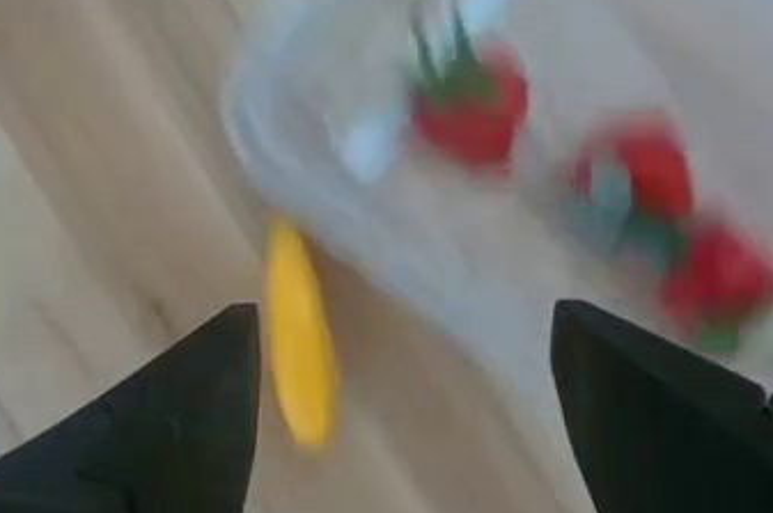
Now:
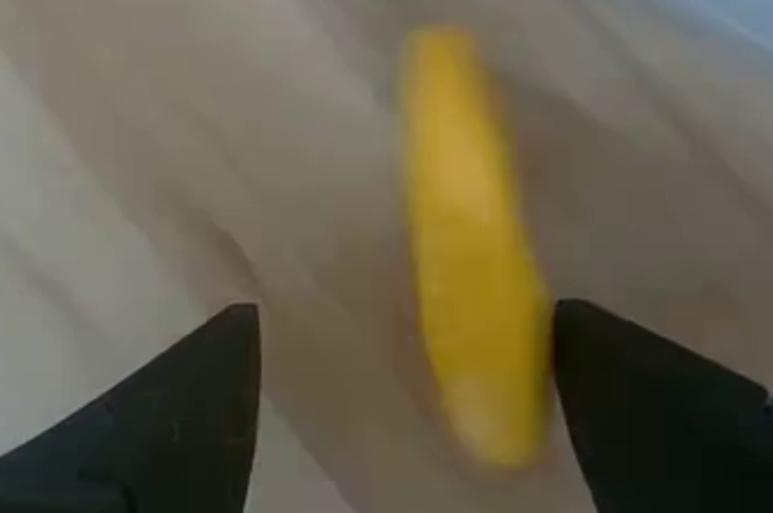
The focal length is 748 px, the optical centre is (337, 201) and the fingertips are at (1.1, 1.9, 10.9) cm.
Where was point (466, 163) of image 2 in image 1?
[299, 296]
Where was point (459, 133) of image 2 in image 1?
[297, 280]
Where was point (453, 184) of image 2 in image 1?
[293, 307]
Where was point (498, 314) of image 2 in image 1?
[313, 366]
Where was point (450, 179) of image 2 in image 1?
[292, 304]
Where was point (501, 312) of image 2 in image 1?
[314, 365]
